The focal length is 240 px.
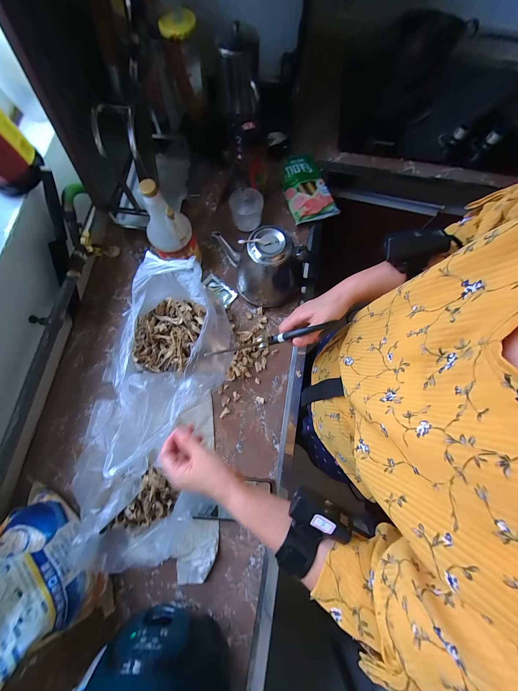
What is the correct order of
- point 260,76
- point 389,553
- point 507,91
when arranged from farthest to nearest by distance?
point 507,91 > point 260,76 > point 389,553

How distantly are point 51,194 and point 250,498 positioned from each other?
62.2 cm

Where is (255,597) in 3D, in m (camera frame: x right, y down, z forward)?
(-0.008, 0.476, 0.431)

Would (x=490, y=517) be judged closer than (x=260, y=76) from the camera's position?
Yes

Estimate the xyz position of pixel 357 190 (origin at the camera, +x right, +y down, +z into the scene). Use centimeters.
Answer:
(28.1, -44.4, 70.4)

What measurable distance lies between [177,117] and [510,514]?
0.883 m

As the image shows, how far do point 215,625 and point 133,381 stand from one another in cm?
46.6

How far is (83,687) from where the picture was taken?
303mm

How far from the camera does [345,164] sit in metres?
0.675

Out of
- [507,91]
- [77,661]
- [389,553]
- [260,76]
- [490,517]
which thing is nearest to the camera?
[490,517]

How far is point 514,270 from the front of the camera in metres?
0.178

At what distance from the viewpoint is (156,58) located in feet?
1.511

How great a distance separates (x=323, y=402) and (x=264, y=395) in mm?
162

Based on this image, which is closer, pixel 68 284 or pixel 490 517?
pixel 490 517

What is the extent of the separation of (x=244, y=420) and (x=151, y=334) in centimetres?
27.1

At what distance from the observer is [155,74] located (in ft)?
1.611

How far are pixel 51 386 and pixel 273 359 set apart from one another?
499 mm

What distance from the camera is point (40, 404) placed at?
0.497m

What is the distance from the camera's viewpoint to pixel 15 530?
365mm

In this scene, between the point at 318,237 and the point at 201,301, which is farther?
the point at 318,237

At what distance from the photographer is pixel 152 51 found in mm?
446

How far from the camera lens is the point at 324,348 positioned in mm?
441

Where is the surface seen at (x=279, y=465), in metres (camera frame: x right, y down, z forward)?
(0.041, 0.252, 0.485)
